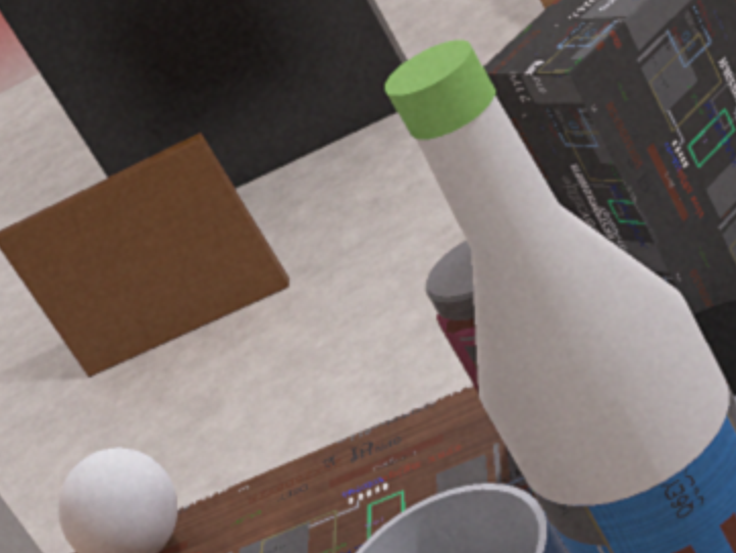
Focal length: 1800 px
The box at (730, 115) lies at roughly 74.9 centimetres from the camera.
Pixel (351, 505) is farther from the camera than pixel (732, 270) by 19.7 centimetres.
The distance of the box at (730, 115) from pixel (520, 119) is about 8.9 centimetres.
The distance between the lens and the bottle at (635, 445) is 58.3 centimetres.
